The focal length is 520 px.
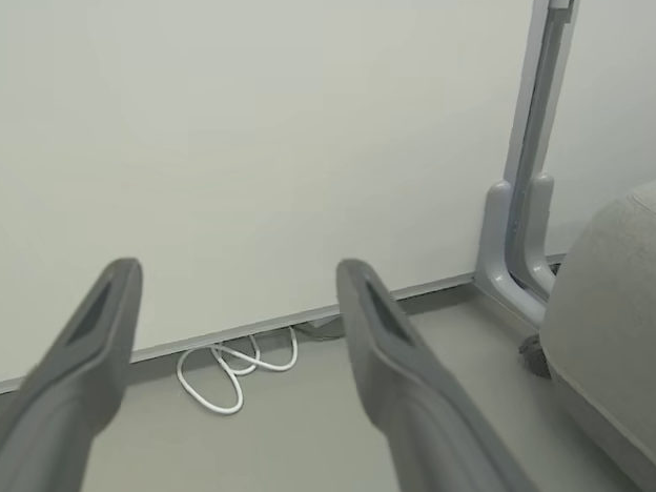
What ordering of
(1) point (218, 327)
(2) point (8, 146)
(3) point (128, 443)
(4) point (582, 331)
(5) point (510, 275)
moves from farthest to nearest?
(5) point (510, 275) → (1) point (218, 327) → (3) point (128, 443) → (4) point (582, 331) → (2) point (8, 146)

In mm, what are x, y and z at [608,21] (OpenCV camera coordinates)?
(393, -317, 767)

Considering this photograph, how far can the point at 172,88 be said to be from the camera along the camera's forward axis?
574mm

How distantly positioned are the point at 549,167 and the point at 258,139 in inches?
19.25

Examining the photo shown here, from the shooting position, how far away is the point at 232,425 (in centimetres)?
71.1

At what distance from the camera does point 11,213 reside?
22.20 inches

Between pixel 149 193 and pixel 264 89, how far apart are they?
192 mm

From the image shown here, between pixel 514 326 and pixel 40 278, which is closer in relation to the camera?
pixel 40 278

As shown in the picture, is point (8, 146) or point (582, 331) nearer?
point (8, 146)

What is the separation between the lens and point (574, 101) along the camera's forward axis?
81.7cm

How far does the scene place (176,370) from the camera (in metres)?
0.799

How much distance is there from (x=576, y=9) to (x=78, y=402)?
0.838 meters

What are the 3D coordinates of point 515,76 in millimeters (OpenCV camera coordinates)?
(261, -239, 756)

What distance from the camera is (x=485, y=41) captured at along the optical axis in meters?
0.710

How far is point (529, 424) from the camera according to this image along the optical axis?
734 millimetres

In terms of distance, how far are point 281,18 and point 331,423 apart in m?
0.530

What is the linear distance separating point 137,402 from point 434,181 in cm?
55.1

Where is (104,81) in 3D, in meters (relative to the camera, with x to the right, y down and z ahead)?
(-0.247, -0.184, 0.540)

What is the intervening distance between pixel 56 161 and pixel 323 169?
0.340 m

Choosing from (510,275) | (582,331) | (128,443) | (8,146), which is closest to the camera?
(8,146)

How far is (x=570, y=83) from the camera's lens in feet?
2.619

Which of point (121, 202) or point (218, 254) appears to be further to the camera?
point (218, 254)

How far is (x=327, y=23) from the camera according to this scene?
0.612 metres
